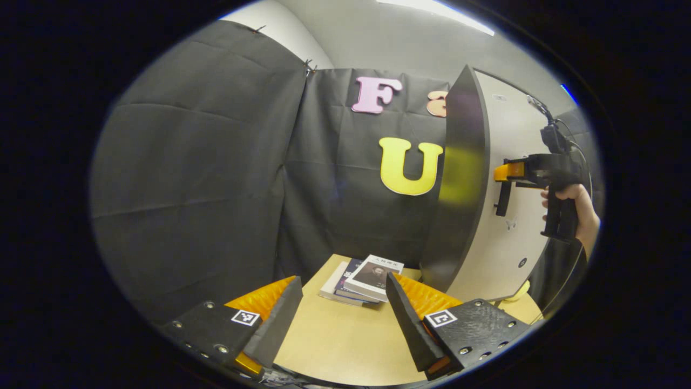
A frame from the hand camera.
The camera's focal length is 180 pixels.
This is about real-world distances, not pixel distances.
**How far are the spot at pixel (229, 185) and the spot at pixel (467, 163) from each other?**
887 millimetres

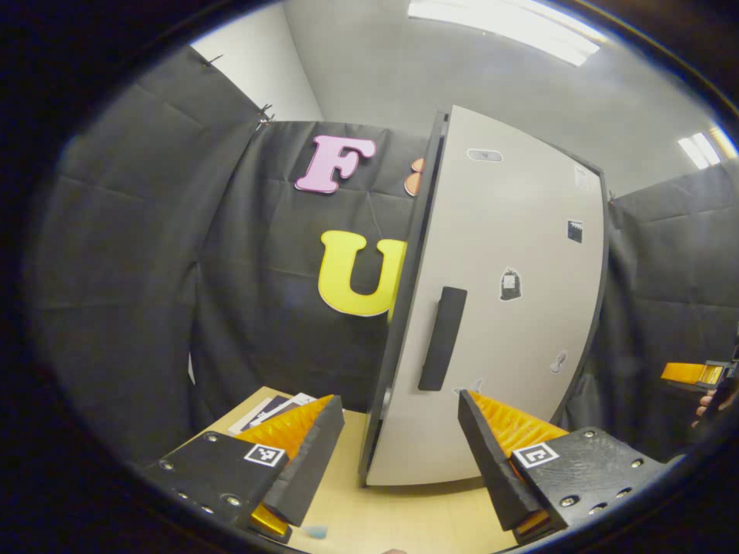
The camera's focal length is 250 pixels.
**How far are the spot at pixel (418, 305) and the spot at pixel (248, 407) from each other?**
818 millimetres

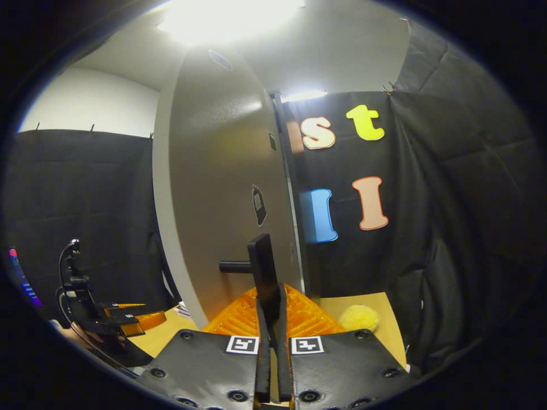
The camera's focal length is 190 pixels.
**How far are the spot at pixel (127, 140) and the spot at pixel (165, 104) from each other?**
1571 millimetres

